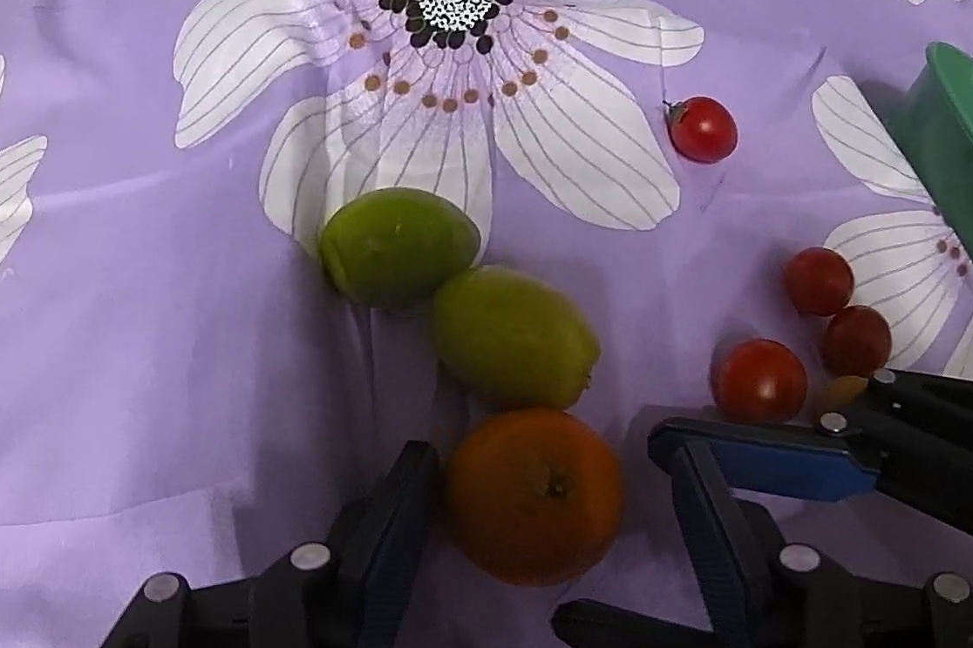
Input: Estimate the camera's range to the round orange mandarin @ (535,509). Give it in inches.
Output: about 4 inches
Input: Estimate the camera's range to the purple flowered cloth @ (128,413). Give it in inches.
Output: about 4 inches
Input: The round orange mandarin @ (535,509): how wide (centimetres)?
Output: about 4 centimetres
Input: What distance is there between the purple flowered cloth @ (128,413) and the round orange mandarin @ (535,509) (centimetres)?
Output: about 11 centimetres
